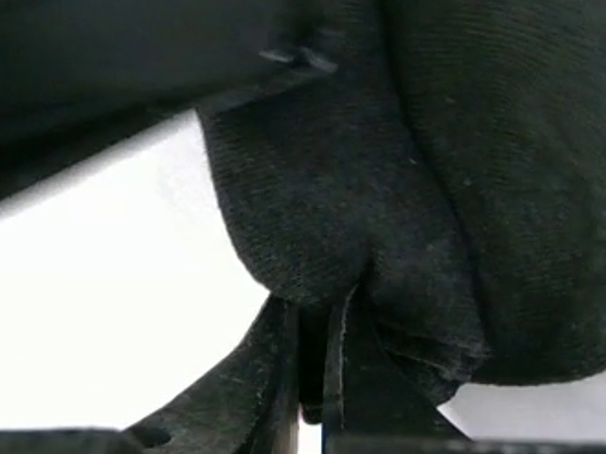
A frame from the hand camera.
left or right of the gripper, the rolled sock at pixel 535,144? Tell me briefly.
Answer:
I'd say right.
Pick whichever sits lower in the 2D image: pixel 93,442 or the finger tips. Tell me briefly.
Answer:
In the 2D image, pixel 93,442 appears lower than the finger tips.
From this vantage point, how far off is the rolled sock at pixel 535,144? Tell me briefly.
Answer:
Roughly 12.7 cm.
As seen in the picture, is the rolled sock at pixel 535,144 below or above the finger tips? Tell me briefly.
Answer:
The rolled sock at pixel 535,144 appears above the finger tips in the picture.
